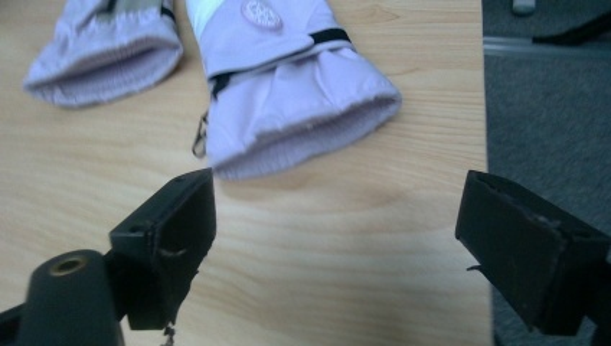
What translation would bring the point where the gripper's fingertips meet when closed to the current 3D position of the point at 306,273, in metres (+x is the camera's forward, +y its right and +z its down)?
(0.043, -0.008, 0.043)

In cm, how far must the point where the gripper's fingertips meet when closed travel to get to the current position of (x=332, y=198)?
6.4

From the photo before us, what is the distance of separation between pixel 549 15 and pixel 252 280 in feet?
4.828

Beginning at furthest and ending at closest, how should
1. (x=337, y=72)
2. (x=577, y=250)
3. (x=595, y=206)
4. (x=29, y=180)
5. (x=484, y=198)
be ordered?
(x=595, y=206) → (x=29, y=180) → (x=337, y=72) → (x=484, y=198) → (x=577, y=250)

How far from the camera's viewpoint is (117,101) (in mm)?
250

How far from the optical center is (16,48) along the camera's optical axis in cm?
31.9

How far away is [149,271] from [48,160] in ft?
0.738

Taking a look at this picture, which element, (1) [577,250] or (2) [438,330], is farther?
(2) [438,330]

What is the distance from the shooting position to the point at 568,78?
0.966 m

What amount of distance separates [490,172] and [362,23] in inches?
29.59

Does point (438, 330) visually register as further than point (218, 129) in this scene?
No

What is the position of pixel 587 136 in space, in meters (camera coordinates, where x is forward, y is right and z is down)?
(0.856, 0.777, -0.100)

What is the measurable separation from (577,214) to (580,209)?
0.016 metres

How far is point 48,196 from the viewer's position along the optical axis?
0.679 feet

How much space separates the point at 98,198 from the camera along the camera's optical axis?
0.200 metres

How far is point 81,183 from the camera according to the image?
0.209m

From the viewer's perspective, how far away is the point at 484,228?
3.21 inches

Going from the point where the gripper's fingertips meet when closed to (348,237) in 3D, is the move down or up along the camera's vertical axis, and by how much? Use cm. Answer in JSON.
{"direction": "down", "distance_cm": 2.7}

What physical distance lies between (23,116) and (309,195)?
25.6cm

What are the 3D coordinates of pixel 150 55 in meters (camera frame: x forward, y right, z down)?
(0.241, -0.120, -0.091)

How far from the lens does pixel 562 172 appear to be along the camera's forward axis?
2.670 ft

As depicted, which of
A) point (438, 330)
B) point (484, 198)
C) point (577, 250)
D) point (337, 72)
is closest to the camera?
point (577, 250)

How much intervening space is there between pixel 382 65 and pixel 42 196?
0.822 feet

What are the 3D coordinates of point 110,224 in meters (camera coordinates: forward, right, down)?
(0.188, -0.118, 0.031)

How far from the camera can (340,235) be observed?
163mm

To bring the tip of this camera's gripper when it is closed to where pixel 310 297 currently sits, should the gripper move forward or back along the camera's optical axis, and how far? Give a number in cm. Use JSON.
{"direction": "forward", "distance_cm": 3.6}

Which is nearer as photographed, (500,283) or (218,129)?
(500,283)
